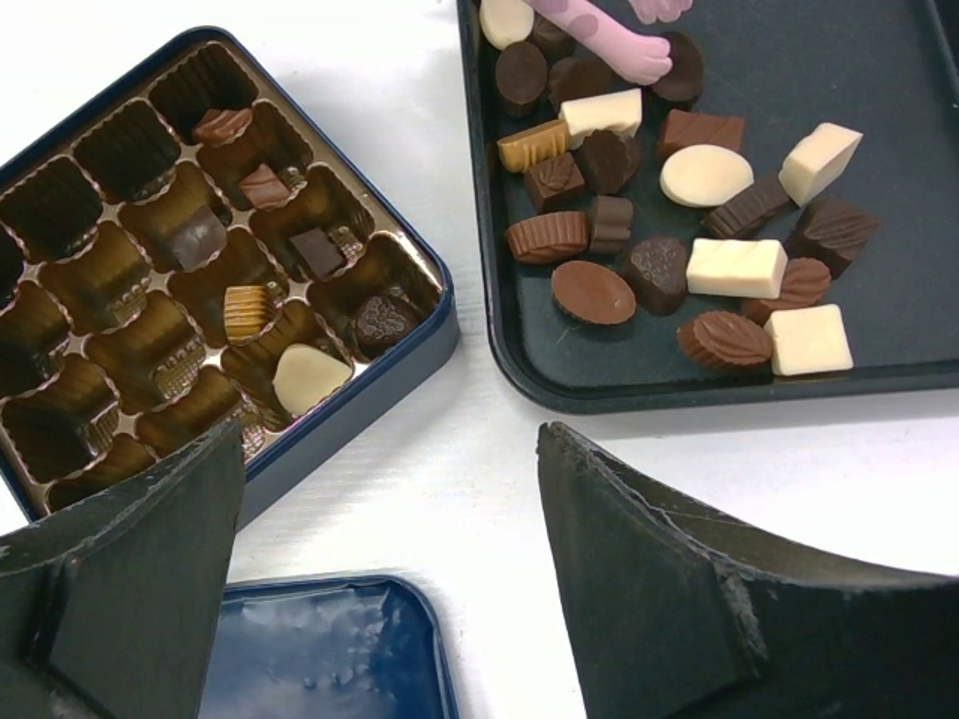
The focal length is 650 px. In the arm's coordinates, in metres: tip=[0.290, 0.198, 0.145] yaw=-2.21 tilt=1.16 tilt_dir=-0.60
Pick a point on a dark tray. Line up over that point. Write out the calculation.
Dark tray: at (330, 643)
Where the gripper would land: (424, 485)
Offset right in the picture ≈ -0.039 m
Offset up in the picture ≈ -0.064 m
Picture right, in the arm's axes = (cos(yaw), sin(yaw)) = (cos(-2.21), sin(-2.21)) = (-0.597, -0.803)
Picture up, in the arm's axes = (-sin(yaw), cos(yaw)) = (0.803, -0.597)
Move = offset right * picture right + offset up * picture up = -0.039 * (-0.597, -0.803) + (-0.064) * (0.803, -0.597) = (-0.028, 0.070) m
Goal = tip + move = (0.290, 0.198) + (-0.028, 0.070) = (0.262, 0.268) m
Length of the move = sqrt((-0.028)^2 + 0.070^2) = 0.075 m
Already lined up (within 0.02 m)? 0.075 >= 0.02, so no
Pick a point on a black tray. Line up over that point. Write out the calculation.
Black tray: at (899, 68)
Where the gripper would land: (424, 485)
Offset right in the picture ≈ 0.229 m
Offset up in the picture ≈ 0.191 m
Picture right, in the arm's axes = (cos(yaw), sin(yaw)) = (cos(-2.21), sin(-2.21)) = (-0.597, -0.803)
Picture up, in the arm's axes = (-sin(yaw), cos(yaw)) = (0.803, -0.597)
Move = offset right * picture right + offset up * picture up = 0.229 * (-0.597, -0.803) + 0.191 * (0.803, -0.597) = (0.017, -0.298) m
Goal = tip + move = (0.290, 0.198) + (0.017, -0.298) = (0.307, -0.100) m
Length of the move = sqrt(0.017^2 + (-0.298)^2) = 0.298 m
Already lined up (within 0.02 m)? 0.298 >= 0.02, so no
